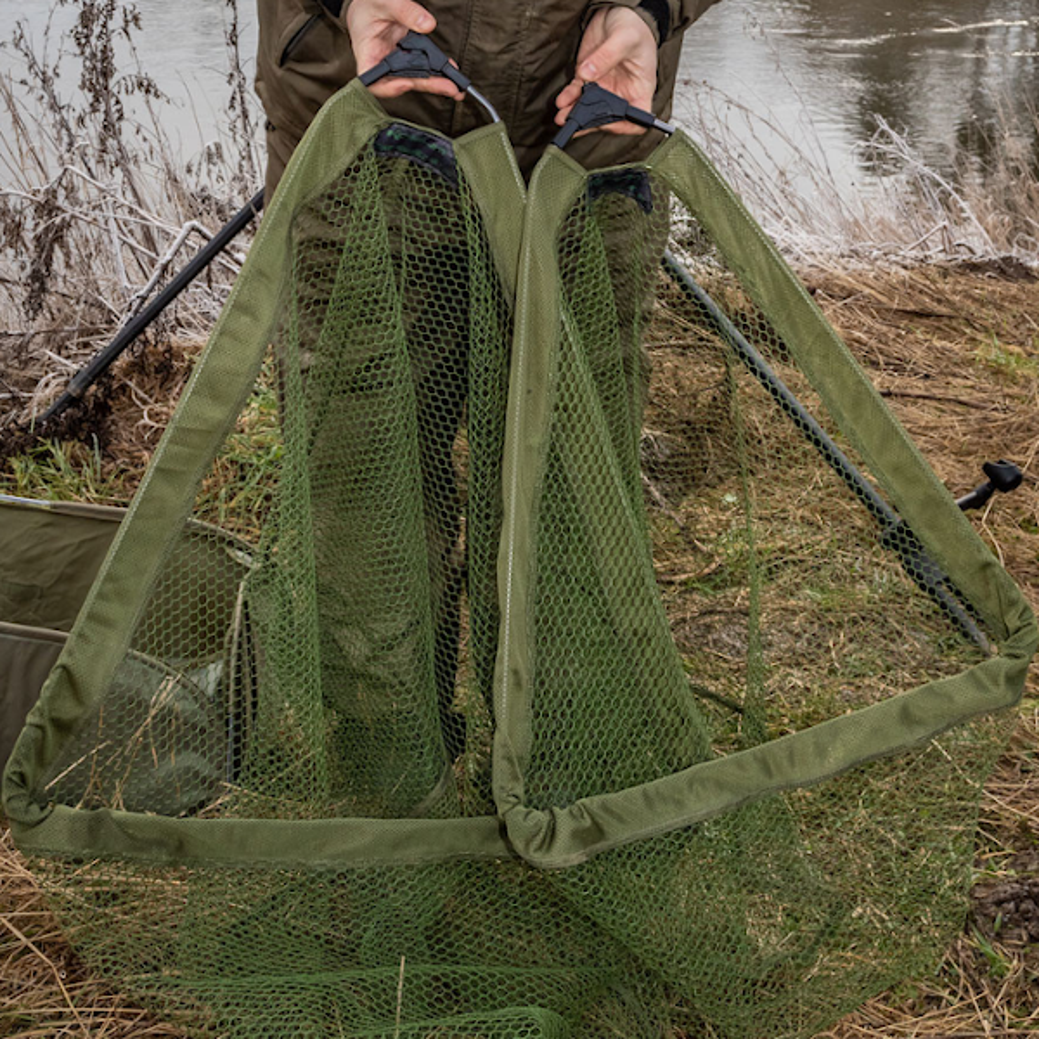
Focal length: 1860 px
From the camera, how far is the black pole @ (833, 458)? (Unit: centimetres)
287.7
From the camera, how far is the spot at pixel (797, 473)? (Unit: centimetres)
296.3
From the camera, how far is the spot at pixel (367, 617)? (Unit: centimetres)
252.0
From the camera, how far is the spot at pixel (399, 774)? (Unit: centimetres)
252.3
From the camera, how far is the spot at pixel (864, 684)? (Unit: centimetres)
287.2
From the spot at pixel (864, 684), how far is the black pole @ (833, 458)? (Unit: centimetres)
35.3
